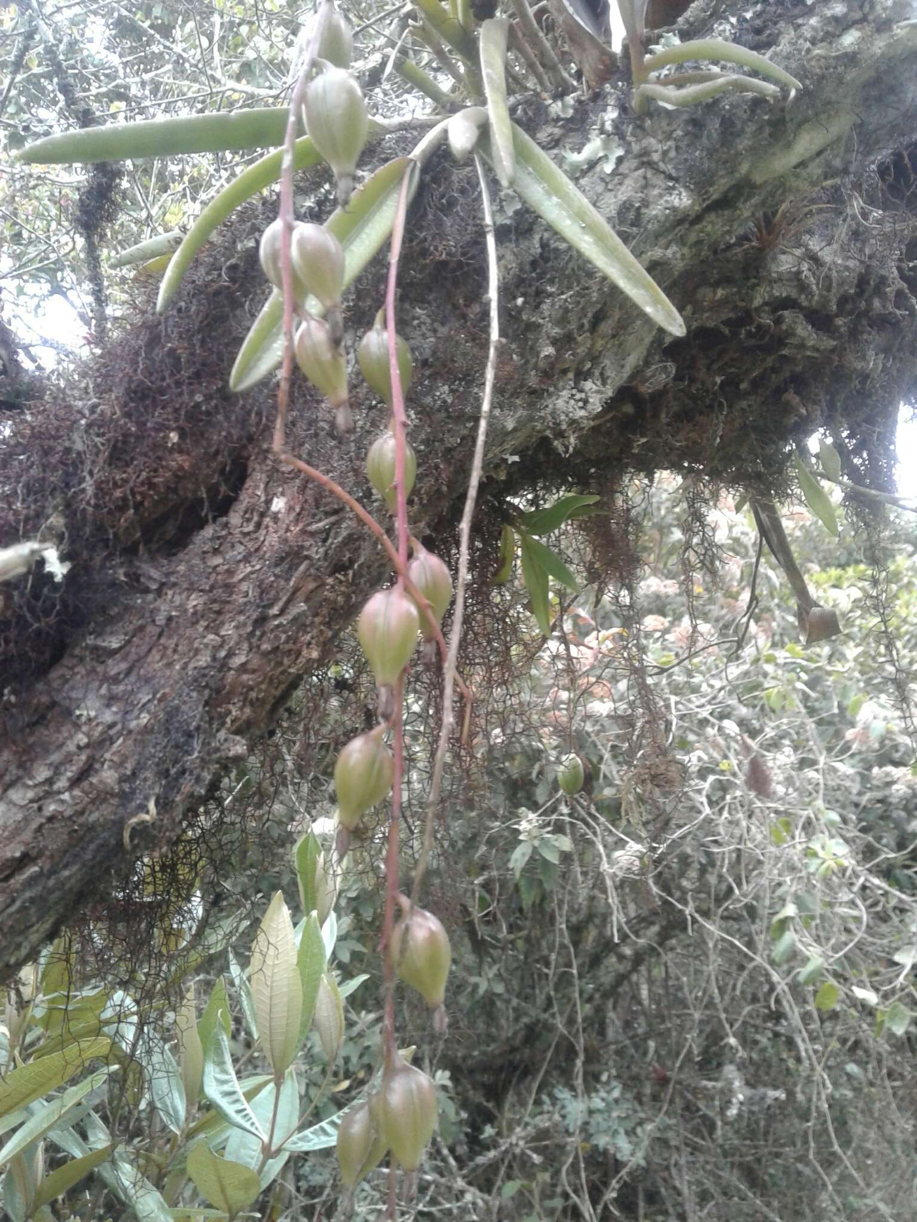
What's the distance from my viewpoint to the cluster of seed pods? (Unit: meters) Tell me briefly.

Looks like 0.289 m.

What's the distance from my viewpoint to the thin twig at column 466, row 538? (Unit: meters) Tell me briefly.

Looks like 0.298 m.

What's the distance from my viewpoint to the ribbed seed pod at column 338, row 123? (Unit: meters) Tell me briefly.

Looks like 0.314 m.

